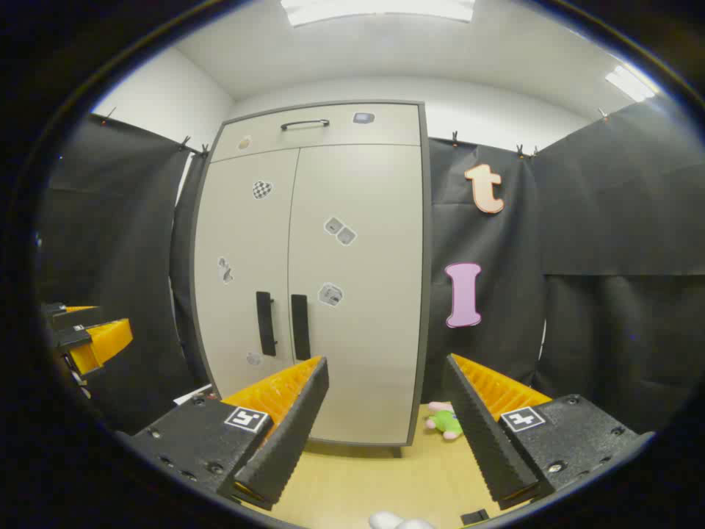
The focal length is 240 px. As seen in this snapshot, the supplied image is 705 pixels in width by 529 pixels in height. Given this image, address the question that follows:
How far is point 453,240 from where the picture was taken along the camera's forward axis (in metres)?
0.918

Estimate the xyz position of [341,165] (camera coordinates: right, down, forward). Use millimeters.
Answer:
(-27, -226, 438)

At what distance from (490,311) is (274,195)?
95.4 cm

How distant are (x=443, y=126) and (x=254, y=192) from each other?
1076 mm

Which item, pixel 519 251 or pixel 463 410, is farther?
pixel 519 251

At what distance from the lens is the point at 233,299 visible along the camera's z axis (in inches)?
18.77

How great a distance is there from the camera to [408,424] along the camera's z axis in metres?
0.409

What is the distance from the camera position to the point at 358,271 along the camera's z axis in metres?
0.427

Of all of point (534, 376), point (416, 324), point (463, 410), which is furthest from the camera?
point (534, 376)

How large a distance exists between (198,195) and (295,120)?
0.322m

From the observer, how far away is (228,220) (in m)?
0.479

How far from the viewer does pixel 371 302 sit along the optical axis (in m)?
0.423

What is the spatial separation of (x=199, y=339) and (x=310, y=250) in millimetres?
391

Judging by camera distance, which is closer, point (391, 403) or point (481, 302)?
point (391, 403)

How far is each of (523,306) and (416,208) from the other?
2.787 ft

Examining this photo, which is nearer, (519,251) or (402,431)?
(402,431)

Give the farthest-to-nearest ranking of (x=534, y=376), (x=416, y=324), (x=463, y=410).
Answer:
1. (x=534, y=376)
2. (x=416, y=324)
3. (x=463, y=410)

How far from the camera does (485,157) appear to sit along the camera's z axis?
3.021 ft

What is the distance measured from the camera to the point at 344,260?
16.99 inches

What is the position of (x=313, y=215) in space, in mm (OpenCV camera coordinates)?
(-76, -107, 443)

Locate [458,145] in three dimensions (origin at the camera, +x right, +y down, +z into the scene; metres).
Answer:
(0.508, -0.686, 0.951)

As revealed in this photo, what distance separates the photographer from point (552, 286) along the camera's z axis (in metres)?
0.784

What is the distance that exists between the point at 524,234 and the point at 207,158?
49.86 inches
